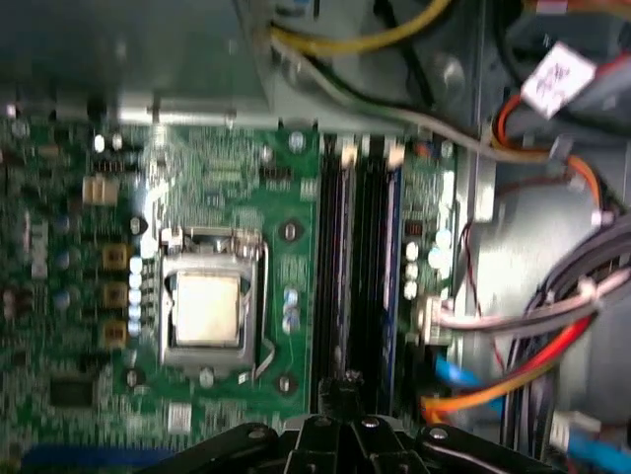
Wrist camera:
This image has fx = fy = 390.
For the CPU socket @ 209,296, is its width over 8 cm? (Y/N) N
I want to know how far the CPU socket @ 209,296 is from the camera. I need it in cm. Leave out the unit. 18.5
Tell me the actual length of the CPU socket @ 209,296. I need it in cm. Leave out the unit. 6.6
